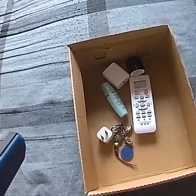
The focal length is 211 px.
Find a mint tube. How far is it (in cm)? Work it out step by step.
Pixel: (114, 100)
Edge pixels: (103, 82), (124, 116)
Apparent span = √((124 - 103)² + (116 - 82)²) = 40 px
Physical span ≈ 9.1 cm
Depth = focal length · physical span / apparent span = 211 · 9.1 / 40 = 48.0 cm
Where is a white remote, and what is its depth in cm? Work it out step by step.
Pixel: (142, 104)
Edge pixels: (131, 104), (153, 103)
Apparent span = √((153 - 131)² + (104 - 103)²) = 22 px
Physical span ≈ 4.8 cm
Depth = focal length · physical span / apparent span = 211 · 4.8 / 22 = 46.0 cm
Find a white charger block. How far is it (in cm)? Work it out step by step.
Pixel: (115, 74)
Edge pixels: (106, 67), (125, 83)
Apparent span = √((125 - 106)² + (83 - 67)²) = 25 px
Physical span ≈ 5.6 cm
Depth = focal length · physical span / apparent span = 211 · 5.6 / 25 = 47.3 cm
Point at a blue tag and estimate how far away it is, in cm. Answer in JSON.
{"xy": [124, 147], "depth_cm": 43.2}
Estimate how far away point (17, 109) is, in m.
0.500
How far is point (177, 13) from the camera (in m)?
0.563
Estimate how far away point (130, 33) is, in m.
0.428
